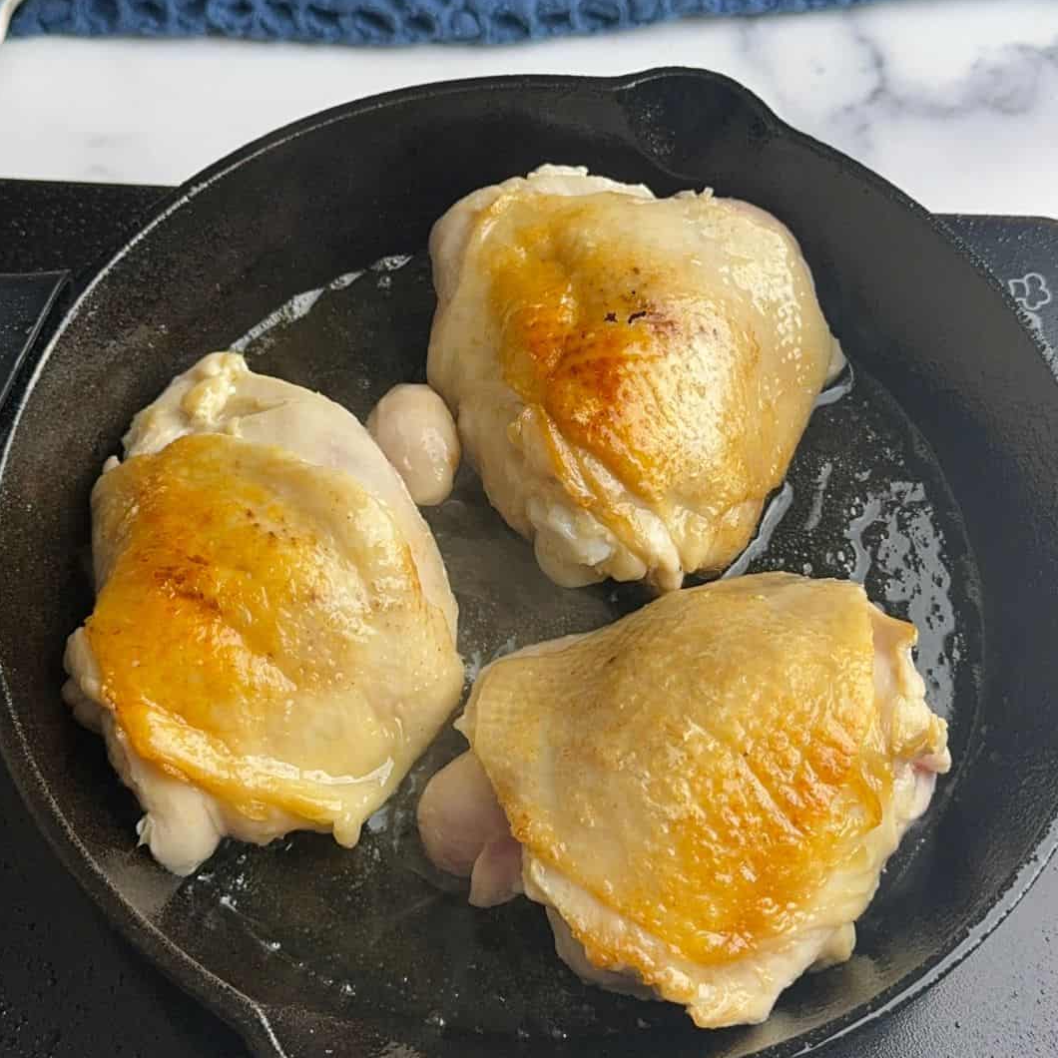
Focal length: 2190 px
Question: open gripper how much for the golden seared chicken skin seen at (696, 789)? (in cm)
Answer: 12.0 cm.

